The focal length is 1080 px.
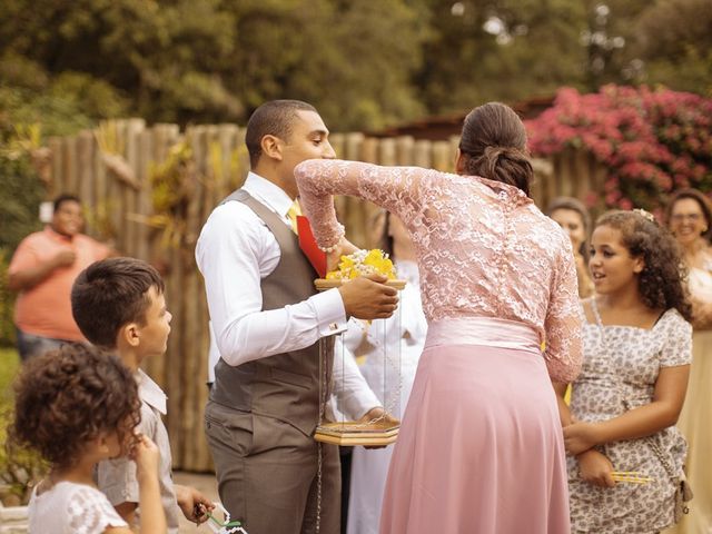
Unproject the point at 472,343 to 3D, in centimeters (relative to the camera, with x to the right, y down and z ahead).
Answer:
(36, 24, 336)

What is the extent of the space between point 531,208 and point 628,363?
4.31 ft

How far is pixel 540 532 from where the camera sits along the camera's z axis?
3393 mm

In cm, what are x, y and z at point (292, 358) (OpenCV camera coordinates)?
(-22, 31, 371)

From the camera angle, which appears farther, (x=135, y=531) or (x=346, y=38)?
(x=346, y=38)

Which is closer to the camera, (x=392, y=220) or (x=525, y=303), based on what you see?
(x=525, y=303)

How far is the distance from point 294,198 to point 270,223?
0.27m

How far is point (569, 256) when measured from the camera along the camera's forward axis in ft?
11.6

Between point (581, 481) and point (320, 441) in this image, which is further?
point (581, 481)

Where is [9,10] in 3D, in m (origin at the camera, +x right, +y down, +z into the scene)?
(-5.82, -4.30, 18.17)

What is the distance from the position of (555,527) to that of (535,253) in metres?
0.90

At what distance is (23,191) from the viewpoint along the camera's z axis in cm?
1605

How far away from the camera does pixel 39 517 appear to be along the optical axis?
2.88 meters

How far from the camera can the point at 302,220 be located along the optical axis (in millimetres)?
3789

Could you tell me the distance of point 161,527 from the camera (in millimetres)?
2910

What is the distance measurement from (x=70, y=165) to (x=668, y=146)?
5315 millimetres

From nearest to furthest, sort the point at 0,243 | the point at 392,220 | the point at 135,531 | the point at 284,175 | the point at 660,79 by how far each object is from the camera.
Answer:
the point at 135,531
the point at 284,175
the point at 392,220
the point at 0,243
the point at 660,79

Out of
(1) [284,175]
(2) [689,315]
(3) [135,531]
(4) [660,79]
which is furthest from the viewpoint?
(4) [660,79]

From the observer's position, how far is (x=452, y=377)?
337cm

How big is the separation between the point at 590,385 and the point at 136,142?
5874 millimetres

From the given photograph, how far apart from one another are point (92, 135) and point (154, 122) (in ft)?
33.9

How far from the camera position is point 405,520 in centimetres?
345

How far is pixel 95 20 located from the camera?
18.6 m
